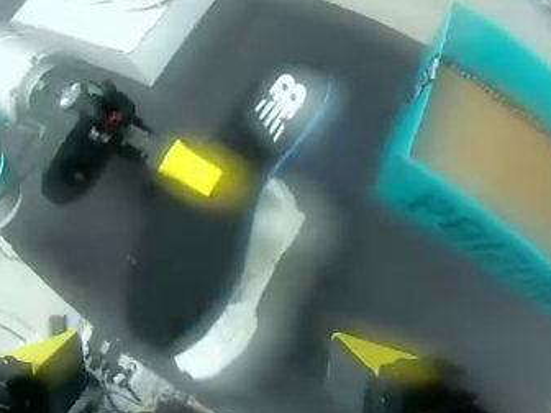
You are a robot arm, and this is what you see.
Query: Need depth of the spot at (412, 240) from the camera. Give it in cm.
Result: Roughly 48.9 centimetres.
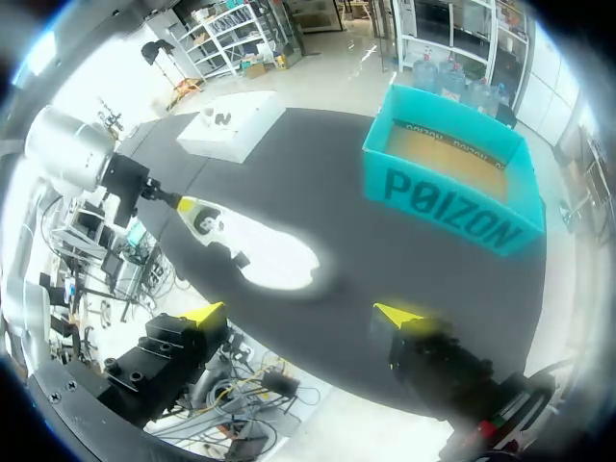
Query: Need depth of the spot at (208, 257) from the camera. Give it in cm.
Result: Roughly 51.9 centimetres.
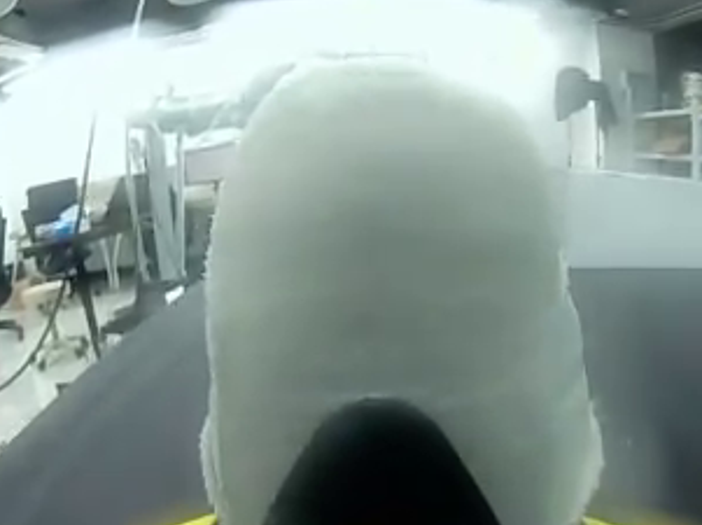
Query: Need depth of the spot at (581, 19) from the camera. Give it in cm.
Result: Roughly 425.1 centimetres.
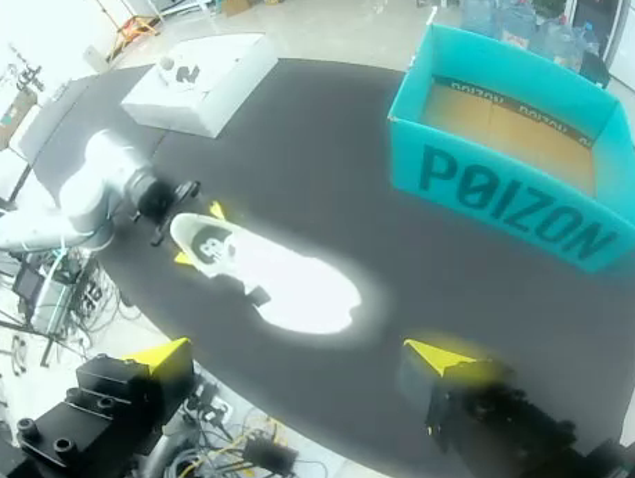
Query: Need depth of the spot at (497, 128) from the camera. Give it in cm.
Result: Roughly 45.1 centimetres.
